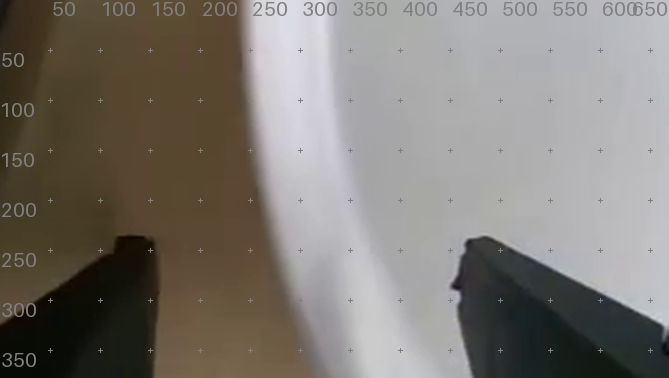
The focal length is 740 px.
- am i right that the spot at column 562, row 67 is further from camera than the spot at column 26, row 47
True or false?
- True.
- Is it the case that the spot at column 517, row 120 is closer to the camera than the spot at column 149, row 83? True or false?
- False.
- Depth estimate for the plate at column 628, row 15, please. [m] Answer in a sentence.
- Seen from the camera, the plate at column 628, row 15 lies at a depth of 0.134 meters.
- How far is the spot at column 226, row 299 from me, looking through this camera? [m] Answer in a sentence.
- The spot at column 226, row 299 sits 0.117 meters from the camera.
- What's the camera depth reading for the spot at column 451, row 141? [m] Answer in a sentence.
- From the lens, the spot at column 451, row 141 is about 0.126 meters away.
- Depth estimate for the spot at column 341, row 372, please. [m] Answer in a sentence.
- From the viewpoint of this photo, the spot at column 341, row 372 is 0.125 meters away.
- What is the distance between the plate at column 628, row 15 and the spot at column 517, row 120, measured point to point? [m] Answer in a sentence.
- The actual distance between the plate at column 628, row 15 and the spot at column 517, row 120 is close to 0.028 meters.
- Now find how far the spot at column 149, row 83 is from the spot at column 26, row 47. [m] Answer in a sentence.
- The estimated distance from the spot at column 149, row 83 to the spot at column 26, row 47 is 0.018 meters.
